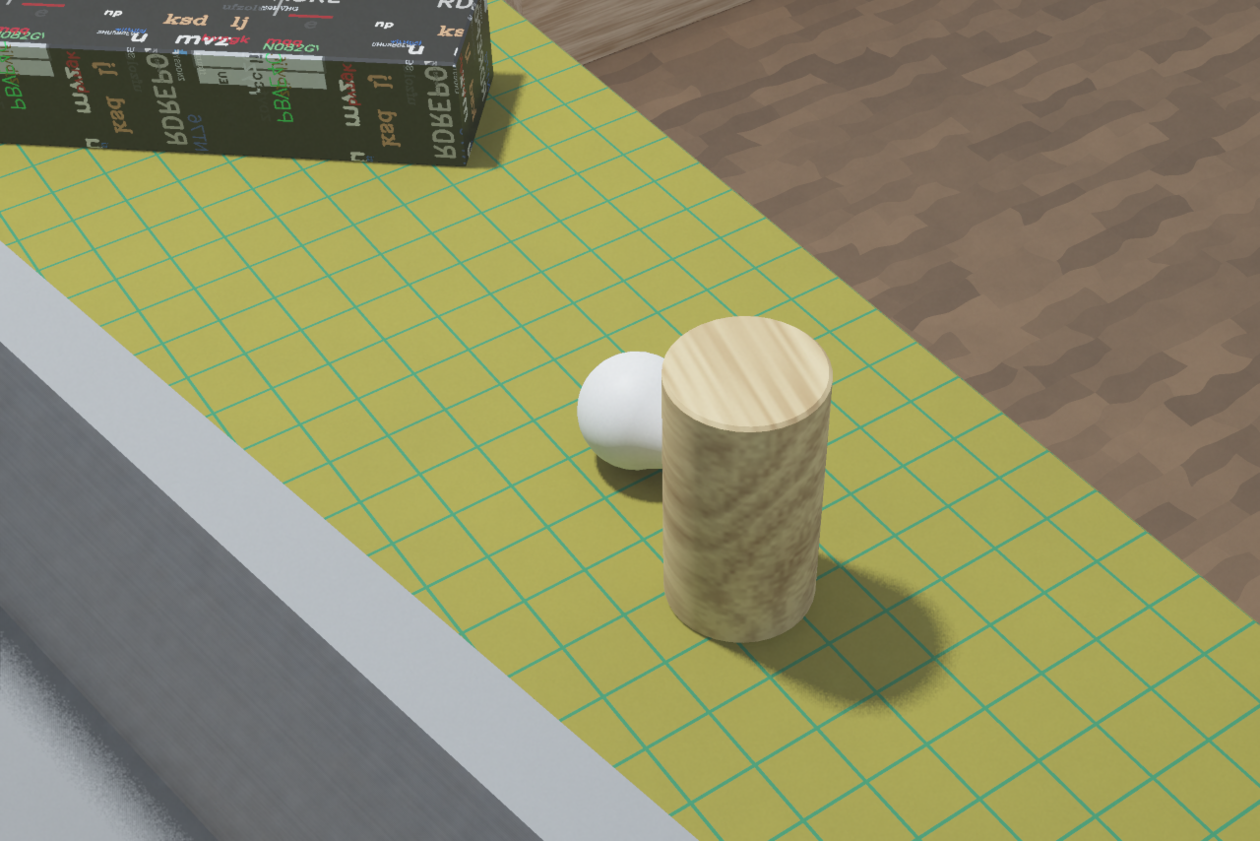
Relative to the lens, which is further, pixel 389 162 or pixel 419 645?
pixel 389 162

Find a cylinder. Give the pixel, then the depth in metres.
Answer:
(743,476), 0.339 metres

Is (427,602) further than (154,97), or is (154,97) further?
(154,97)

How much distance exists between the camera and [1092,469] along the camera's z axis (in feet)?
5.136

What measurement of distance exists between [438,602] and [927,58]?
5.827ft

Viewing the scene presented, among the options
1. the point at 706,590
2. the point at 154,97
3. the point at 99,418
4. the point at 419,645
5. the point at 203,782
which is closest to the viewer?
the point at 419,645

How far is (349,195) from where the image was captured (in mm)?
495

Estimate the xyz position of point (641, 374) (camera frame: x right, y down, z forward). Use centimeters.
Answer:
(0.3, -1.0, 39.8)

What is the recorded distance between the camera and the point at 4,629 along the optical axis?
1.244ft

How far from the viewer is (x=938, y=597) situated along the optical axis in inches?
15.13

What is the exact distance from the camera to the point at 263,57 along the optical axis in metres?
0.485

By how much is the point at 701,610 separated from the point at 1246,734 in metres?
0.115

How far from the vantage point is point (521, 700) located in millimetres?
218

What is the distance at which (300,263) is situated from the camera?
1.553ft

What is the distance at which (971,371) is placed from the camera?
1661 millimetres

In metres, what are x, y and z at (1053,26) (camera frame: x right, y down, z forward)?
(0.512, -0.476, 2.099)

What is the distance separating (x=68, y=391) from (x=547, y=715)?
0.096 meters

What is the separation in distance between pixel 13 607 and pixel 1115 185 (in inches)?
65.25
